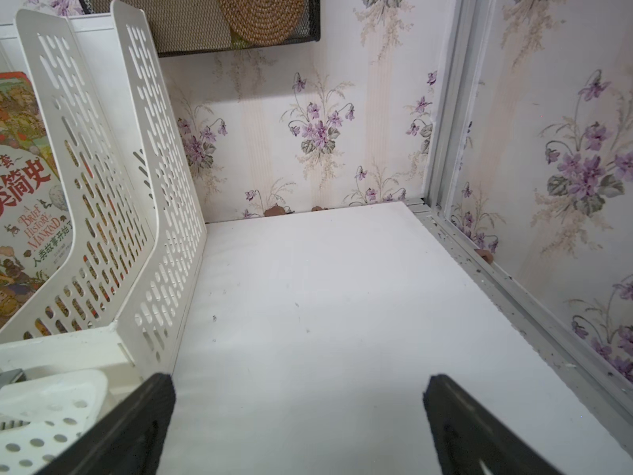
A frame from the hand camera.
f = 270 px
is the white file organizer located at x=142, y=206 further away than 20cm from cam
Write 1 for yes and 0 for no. 1
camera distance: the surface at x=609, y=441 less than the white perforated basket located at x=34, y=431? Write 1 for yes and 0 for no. 0
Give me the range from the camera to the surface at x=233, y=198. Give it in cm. 49.3
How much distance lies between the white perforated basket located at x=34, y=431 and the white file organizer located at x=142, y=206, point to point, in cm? 28.3
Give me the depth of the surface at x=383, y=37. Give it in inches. 16.4
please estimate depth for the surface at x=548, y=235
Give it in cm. 35.6
